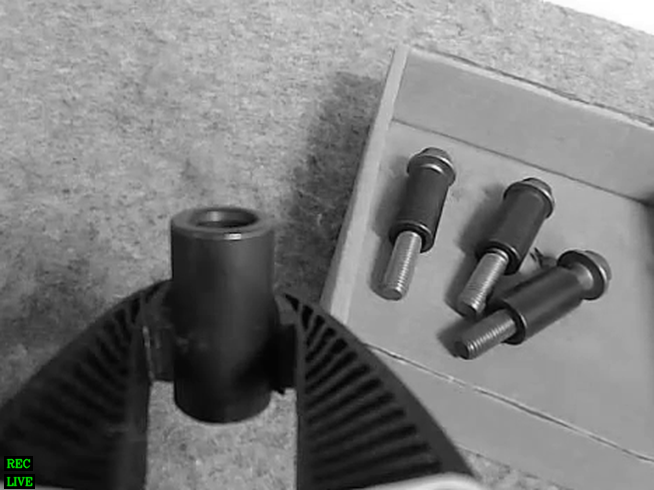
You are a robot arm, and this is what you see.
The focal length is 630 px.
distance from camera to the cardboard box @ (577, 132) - 27.9cm
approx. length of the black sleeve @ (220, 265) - 3.9cm
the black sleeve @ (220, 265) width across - 2.4cm
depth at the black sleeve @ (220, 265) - 10.7cm
